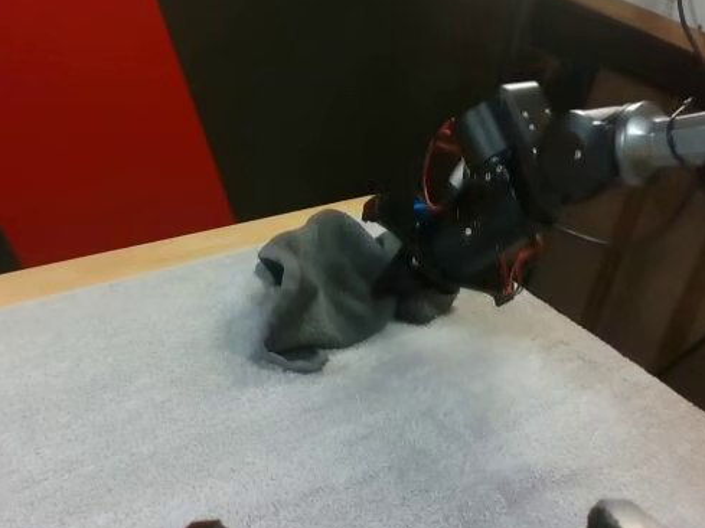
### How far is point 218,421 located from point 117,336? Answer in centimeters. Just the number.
12.5

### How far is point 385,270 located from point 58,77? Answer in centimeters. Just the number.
47.5

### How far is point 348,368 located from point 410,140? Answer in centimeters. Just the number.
71.5

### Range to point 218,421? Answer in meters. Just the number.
0.619

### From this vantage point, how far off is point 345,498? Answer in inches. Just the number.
22.5

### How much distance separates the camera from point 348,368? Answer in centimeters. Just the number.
69.5

